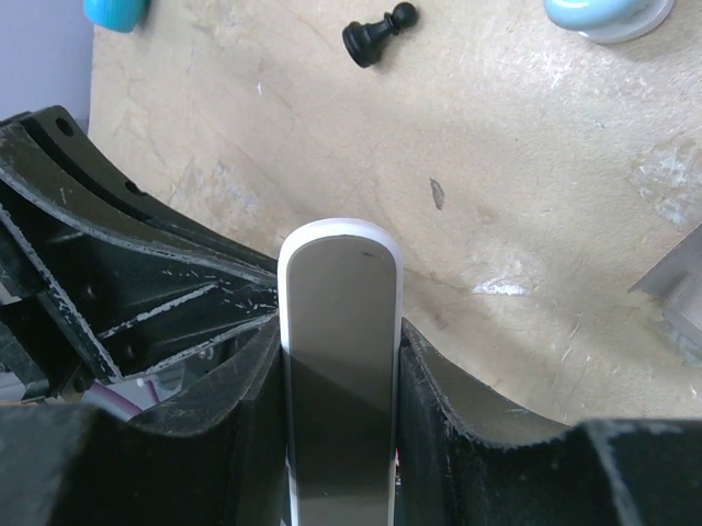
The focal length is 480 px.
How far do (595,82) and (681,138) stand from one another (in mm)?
34

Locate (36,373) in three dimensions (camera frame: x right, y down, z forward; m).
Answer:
(-0.111, 0.039, 0.165)

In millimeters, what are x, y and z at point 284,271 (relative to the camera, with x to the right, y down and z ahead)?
(-15, 2, 107)

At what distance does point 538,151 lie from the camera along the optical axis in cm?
18.4

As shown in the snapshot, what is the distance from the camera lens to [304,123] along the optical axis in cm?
27.3

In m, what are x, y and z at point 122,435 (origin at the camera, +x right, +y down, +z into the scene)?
(-0.019, 0.014, 0.039)

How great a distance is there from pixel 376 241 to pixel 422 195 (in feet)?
0.402

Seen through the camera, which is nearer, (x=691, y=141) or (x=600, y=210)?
(x=691, y=141)

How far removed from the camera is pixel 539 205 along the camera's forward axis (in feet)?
0.611

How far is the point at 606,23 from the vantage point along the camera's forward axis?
13.6 cm

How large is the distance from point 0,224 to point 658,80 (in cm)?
21.7

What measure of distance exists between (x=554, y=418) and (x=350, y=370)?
0.388 feet

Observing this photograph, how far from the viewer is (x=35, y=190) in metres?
0.148

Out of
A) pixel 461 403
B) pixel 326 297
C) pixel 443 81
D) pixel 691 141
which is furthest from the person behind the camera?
pixel 443 81

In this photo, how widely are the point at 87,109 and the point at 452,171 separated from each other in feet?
1.708

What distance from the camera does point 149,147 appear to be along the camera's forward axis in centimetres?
41.4

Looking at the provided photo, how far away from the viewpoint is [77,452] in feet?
0.110

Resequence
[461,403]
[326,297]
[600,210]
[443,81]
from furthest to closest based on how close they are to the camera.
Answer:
[443,81] → [600,210] → [326,297] → [461,403]

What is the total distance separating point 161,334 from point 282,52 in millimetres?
180

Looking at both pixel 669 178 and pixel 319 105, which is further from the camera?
pixel 319 105

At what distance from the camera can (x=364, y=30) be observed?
21.6cm

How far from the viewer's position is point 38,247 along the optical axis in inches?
6.19

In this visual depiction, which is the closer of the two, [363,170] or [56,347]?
[56,347]
